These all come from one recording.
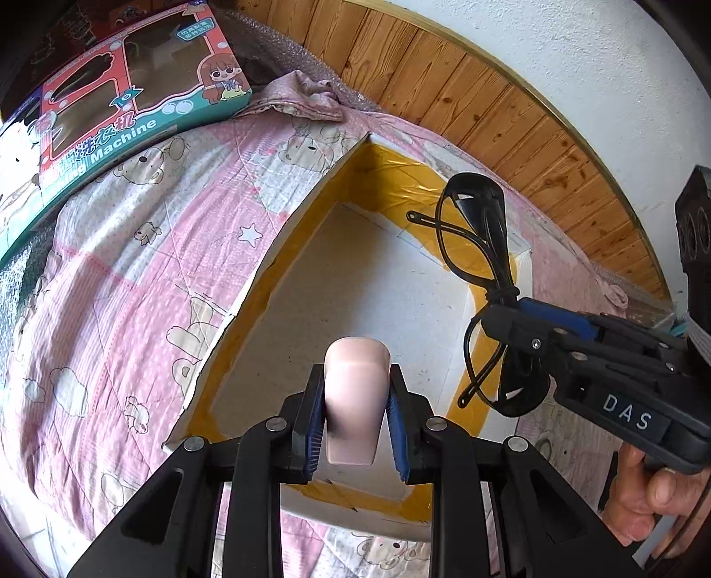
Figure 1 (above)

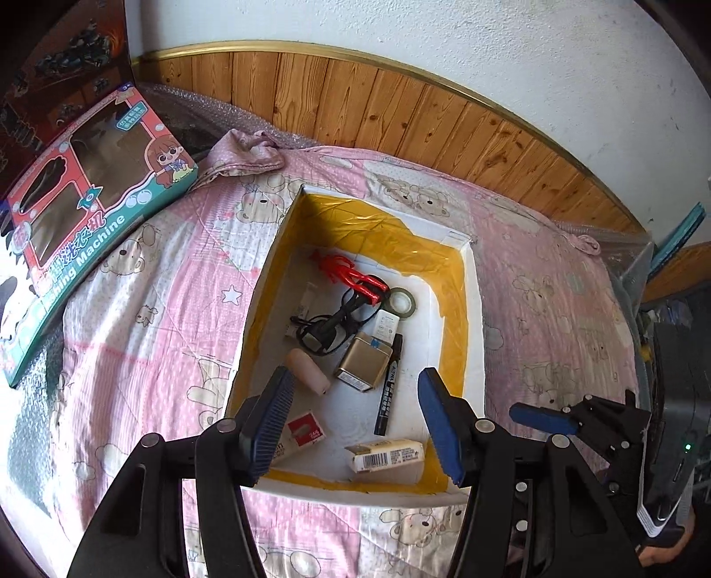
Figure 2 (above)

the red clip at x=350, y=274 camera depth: 37.1cm
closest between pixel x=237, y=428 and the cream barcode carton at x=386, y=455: Pixel x=237, y=428
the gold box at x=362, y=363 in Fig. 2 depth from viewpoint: 29.4cm
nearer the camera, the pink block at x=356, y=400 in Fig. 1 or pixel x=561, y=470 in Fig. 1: The pink block at x=356, y=400 in Fig. 1
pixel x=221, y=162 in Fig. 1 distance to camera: 30.1cm
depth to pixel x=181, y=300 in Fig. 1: 23.8cm
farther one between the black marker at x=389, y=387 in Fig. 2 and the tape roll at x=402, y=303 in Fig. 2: The tape roll
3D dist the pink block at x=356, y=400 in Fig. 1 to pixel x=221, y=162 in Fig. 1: 35.2cm
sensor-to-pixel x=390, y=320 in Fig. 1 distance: 30.7cm
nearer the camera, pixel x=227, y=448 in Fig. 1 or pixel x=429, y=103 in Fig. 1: Pixel x=227, y=448 in Fig. 1
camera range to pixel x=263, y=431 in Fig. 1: 7.3cm
